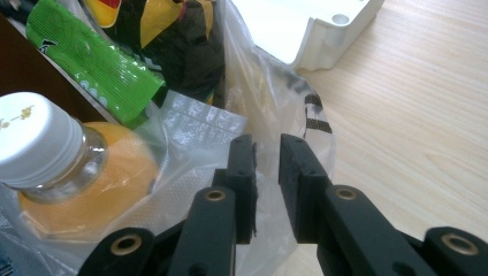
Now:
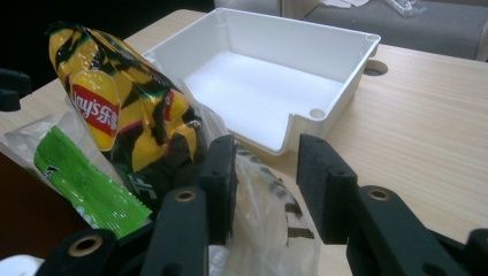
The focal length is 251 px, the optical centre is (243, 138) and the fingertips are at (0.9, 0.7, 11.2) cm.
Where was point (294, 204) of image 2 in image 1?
[315, 95]
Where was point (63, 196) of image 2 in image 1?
[64, 70]
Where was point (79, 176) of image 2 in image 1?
[81, 47]
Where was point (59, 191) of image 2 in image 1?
[58, 66]
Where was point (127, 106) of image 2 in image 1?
out of view
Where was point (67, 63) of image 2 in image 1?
out of view
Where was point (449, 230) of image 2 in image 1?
[454, 152]
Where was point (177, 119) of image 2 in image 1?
out of view
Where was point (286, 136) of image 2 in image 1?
[301, 46]
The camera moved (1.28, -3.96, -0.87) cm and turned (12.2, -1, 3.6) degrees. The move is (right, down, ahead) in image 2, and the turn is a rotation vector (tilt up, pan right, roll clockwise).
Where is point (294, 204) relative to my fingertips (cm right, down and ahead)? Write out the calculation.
Same point in image 1: (315, 95)
Lens distortion: small
With the camera's turn undone = (315, 95) rotated by (-12.2, 1, -3.6) degrees = (317, 144)
Disparity in y = 144 - 204 = -60 px
Pixels from centre = 144 - 138 = 6 px
Depth = (focal length · move down - pixels from centre · move ahead) / disparity = (251 · (-3.96) - 6 · (-0.87)) / (-60) = (-993.96 - (-5.22)) / (-60) = -988.74 / (-60) = 16.5 cm
Right of the camera = (x - centre x) · depth / focal length = (294 - 243) · 16.5 / 251 = 3.4 cm
Down from the camera = (y - centre y) · depth / focal length = (204 - 138) · 16.5 / 251 = 4.3 cm
Offset = (right, down, depth) - fingertips = (3.4, 4.3, 16.5) - (0.9, 0.7, 11.2) = (2.5, 3.6, 5.3) cm
Between the fingers? no
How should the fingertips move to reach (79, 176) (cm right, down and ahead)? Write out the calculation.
Same point in image 1: (81, 47)
Lens distortion: small
With the camera's turn undone = (81, 47) rotated by (-12.2, 1, -3.6) degrees = (91, 114)
Disparity in y = 114 - 176 = -62 px
Pixels from centre = 114 - 138 = -24 px
Depth = (focal length · move down - pixels from centre · move ahead) / disparity = (251 · (-3.96) - (-24) · (-0.87)) / (-62) = (-993.96 - 20.88) / (-62) = -1014.84 / (-62) = 16.4 cm
Right of the camera = (x - centre x) · depth / focal length = (79 - 243) · 16.4 / 251 = -10.7 cm
Down from the camera = (y - centre y) · depth / focal length = (176 - 138) · 16.4 / 251 = 2.5 cm
Offset = (right, down, depth) - fingertips = (-10.7, 2.5, 16.4) - (0.9, 0.7, 11.2) = (-11.6, 1.8, 5.2) cm
Between the fingers? no
